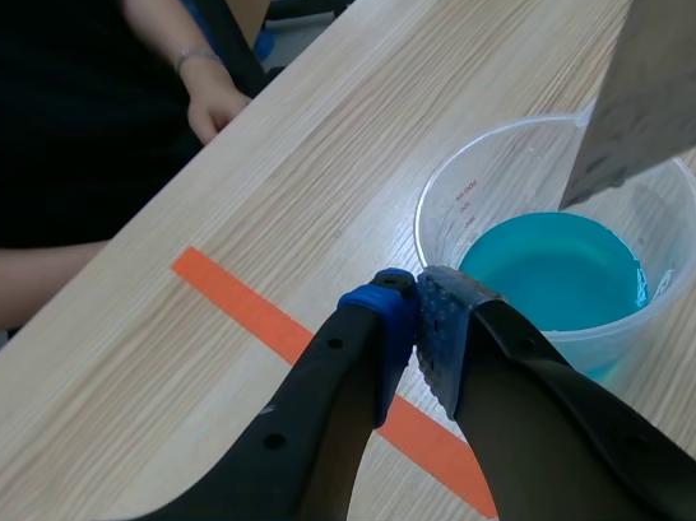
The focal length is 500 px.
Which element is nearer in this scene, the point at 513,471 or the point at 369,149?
the point at 513,471

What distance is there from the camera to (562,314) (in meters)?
0.218

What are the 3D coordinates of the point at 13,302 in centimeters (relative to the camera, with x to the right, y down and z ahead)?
(-30.9, 3.9, 47.6)

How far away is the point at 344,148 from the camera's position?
347 millimetres

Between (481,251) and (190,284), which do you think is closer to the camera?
(481,251)

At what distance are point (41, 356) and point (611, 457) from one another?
0.358m

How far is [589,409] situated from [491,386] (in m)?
0.023

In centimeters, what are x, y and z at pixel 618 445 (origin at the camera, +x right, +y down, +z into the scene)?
(3.5, 2.4, 6.2)

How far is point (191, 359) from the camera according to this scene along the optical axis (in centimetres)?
29.3

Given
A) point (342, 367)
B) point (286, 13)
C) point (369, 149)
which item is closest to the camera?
point (342, 367)

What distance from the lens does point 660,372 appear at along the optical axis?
21.1cm

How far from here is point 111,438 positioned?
11.07 inches

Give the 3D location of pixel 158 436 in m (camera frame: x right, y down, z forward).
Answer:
(-0.102, 0.095, 0.273)

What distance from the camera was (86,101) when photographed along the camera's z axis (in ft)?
1.658

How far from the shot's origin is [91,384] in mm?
306

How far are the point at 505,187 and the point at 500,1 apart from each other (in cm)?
23.8

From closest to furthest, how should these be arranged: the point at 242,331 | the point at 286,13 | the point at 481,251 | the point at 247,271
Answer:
the point at 481,251 < the point at 242,331 < the point at 247,271 < the point at 286,13

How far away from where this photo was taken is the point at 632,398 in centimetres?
20.9

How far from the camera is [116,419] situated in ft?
0.941

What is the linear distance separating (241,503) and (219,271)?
27.4cm

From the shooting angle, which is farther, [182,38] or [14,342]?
[182,38]

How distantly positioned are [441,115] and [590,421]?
29.6 centimetres
